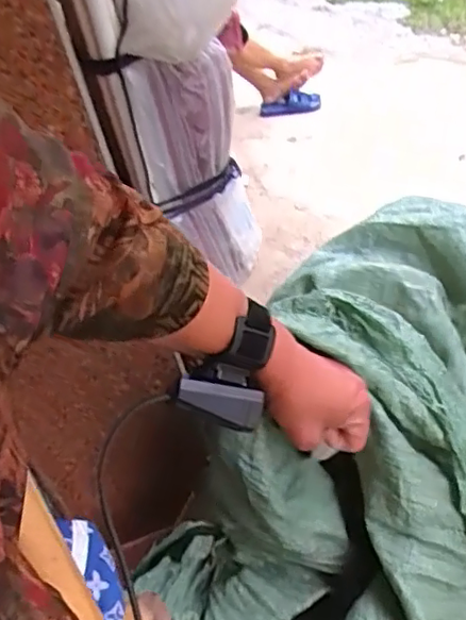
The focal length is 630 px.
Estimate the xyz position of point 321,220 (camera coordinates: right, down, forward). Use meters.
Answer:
(0.251, -0.249, 1.778)

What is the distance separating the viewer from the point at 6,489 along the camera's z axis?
0.753 feet

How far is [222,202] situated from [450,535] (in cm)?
50.8

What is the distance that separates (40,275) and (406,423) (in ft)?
1.259

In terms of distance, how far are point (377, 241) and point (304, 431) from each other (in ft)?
1.385

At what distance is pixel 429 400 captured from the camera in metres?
0.565

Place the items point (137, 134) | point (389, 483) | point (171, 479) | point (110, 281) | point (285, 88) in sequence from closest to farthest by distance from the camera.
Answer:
point (110, 281) < point (389, 483) < point (137, 134) < point (171, 479) < point (285, 88)

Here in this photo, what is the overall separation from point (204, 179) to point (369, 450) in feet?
1.371

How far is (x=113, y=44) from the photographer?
68.6cm

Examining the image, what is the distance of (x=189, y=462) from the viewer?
2.791ft

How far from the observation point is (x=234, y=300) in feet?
1.520

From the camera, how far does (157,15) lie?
670mm

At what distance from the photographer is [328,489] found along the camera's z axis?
1.957 ft

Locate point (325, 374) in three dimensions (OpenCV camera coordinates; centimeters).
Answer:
(7.5, 5.3, 51.0)

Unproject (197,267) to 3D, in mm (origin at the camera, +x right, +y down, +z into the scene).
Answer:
(-24, -29, 445)

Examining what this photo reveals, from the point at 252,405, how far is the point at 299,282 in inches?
11.80

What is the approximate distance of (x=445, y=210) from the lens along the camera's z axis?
84.4cm

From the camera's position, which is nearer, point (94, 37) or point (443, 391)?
point (443, 391)

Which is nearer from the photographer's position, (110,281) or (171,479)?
(110,281)

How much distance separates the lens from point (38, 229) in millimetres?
308

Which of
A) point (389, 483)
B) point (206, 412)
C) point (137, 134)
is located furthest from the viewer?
point (137, 134)

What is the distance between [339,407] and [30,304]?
0.289 metres

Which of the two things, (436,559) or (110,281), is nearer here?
(110,281)
